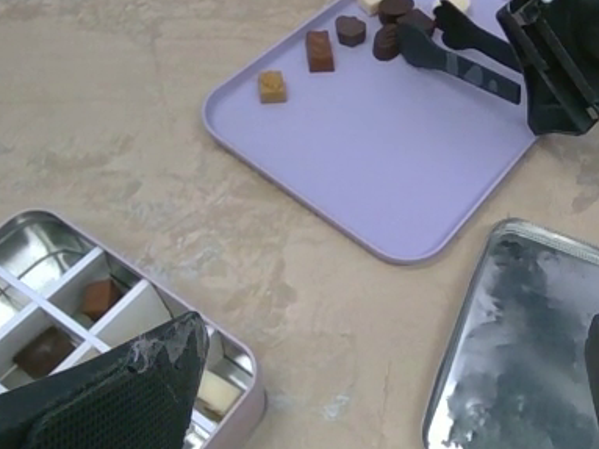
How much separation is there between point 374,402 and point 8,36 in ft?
1.38

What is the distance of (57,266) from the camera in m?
0.45

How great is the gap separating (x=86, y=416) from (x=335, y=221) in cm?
38.3

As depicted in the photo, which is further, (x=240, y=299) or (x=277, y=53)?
(x=277, y=53)

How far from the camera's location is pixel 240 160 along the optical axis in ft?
1.72

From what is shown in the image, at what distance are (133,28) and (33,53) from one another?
0.08m

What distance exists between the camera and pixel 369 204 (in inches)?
19.56

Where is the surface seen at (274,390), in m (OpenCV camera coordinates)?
(-0.013, 0.102, 0.429)

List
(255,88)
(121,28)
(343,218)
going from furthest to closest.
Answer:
1. (121,28)
2. (255,88)
3. (343,218)

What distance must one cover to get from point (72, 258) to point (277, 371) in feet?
0.47

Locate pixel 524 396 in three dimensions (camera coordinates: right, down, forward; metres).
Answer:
(0.143, 0.110, 0.411)

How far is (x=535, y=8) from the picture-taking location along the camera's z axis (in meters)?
0.39

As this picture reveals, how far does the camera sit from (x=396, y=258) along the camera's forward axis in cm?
46.6

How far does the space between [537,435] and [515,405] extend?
0.02m

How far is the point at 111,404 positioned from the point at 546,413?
13.96 inches

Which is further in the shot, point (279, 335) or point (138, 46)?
point (138, 46)

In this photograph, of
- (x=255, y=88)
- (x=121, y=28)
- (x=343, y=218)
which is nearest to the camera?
(x=343, y=218)

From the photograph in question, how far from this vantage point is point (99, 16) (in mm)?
611

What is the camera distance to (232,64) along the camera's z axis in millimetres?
577

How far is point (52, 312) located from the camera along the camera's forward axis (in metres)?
0.40

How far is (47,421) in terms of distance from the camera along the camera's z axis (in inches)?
3.86

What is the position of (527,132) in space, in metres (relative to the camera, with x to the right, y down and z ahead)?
(0.187, -0.076, 0.527)

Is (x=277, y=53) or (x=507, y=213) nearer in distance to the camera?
(x=507, y=213)
